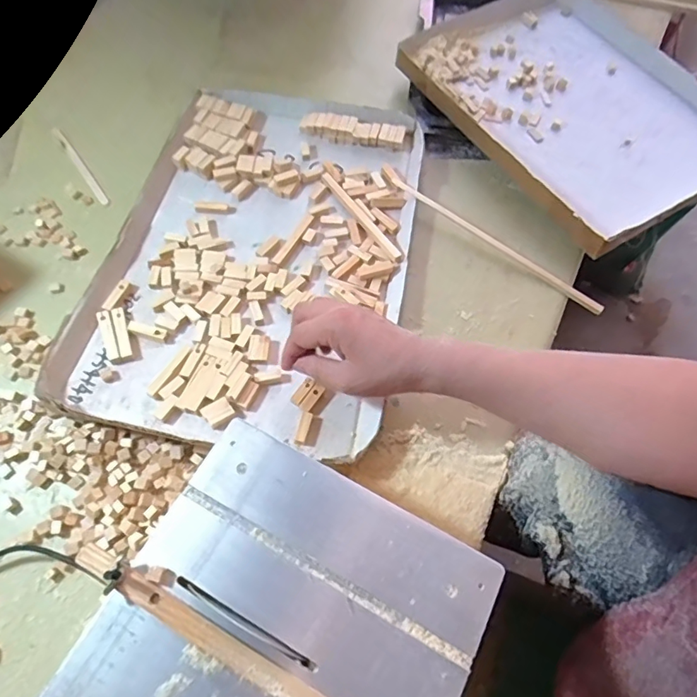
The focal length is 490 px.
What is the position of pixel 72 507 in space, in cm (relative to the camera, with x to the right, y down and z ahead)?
(-24.5, 14.1, 43.4)

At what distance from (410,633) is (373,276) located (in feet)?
1.14

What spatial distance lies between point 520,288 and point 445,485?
246mm

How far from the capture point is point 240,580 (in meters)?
0.33

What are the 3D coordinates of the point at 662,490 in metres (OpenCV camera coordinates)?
(0.219, 0.099, 0.340)

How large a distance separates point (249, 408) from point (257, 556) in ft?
0.52

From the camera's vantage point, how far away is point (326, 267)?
54.8 centimetres

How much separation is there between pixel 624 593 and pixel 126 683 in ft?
1.16

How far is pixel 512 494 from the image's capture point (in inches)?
17.17

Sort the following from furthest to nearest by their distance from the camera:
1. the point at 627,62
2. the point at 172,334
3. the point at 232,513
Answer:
the point at 627,62
the point at 172,334
the point at 232,513

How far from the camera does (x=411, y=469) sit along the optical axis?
0.46m

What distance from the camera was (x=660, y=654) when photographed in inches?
13.99

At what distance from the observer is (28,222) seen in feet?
1.87

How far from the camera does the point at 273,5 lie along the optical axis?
75.8cm

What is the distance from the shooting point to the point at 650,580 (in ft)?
1.14

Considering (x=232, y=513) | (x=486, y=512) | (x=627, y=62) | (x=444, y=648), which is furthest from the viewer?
(x=627, y=62)

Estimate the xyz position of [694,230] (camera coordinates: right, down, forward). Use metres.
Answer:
(1.114, -0.381, 1.572)

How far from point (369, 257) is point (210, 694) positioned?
42.2 centimetres

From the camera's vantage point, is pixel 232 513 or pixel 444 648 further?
pixel 232 513

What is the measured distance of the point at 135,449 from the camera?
45.6 centimetres

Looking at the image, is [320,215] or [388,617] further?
[320,215]

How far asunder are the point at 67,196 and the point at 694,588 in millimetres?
725

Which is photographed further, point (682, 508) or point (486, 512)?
point (486, 512)
